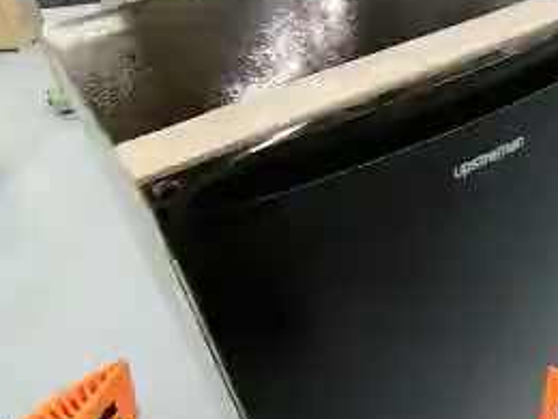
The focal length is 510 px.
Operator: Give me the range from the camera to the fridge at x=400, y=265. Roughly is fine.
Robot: The camera is separated from the fridge at x=400, y=265 by 39 centimetres.
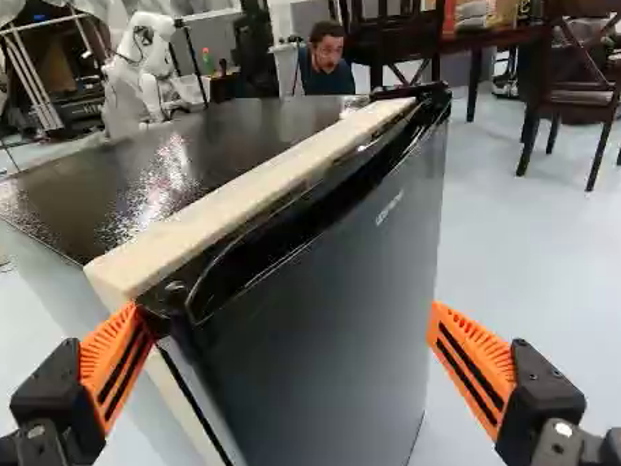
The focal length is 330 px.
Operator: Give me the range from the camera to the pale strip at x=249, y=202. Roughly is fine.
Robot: The camera is separated from the pale strip at x=249, y=202 by 23 centimetres.
